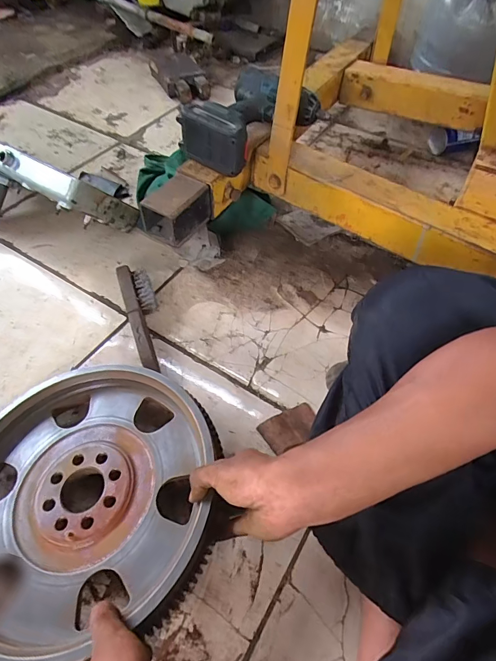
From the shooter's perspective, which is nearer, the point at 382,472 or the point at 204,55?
the point at 382,472

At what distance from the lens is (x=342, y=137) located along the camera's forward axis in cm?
99.2

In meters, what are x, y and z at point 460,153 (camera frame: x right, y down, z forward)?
(0.518, -0.432, 0.937)

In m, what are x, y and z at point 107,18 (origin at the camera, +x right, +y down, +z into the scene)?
(-0.453, -1.008, 1.242)

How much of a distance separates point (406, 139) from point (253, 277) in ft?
2.111

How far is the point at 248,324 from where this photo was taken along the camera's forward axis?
0.651 m

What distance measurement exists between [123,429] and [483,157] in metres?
0.707

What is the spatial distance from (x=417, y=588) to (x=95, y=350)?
1.697ft

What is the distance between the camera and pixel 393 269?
739 millimetres

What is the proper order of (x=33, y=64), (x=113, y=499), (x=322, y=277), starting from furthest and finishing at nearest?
1. (x=33, y=64)
2. (x=322, y=277)
3. (x=113, y=499)

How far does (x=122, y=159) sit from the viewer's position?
2.964 ft

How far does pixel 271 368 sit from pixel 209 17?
43.91 inches

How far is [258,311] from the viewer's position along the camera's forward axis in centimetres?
66.9

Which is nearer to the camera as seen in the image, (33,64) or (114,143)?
(114,143)

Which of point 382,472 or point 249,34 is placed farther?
point 249,34

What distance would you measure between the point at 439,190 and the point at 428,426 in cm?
74.6

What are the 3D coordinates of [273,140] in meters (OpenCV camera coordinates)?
(0.041, -0.307, 0.620)

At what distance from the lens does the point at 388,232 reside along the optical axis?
0.601m

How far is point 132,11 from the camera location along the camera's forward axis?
45.59 inches

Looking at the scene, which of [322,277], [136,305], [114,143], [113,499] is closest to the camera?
[113,499]

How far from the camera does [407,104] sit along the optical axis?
833 mm

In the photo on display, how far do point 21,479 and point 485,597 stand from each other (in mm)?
498

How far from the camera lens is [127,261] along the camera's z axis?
72.3 cm
